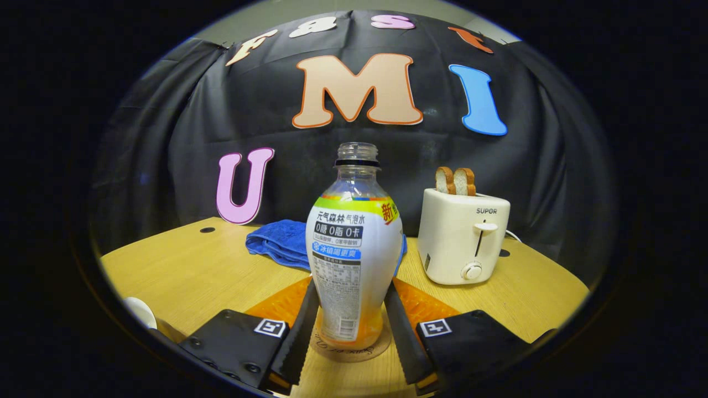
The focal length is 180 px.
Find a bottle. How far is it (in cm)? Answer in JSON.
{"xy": [355, 228], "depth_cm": 8.7}
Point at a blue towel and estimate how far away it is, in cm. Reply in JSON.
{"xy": [276, 241], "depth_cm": 36.9}
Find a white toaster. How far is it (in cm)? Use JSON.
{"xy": [463, 220], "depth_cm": 21.5}
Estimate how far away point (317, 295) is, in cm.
11.3
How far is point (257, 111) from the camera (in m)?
0.490
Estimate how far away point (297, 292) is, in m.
0.105
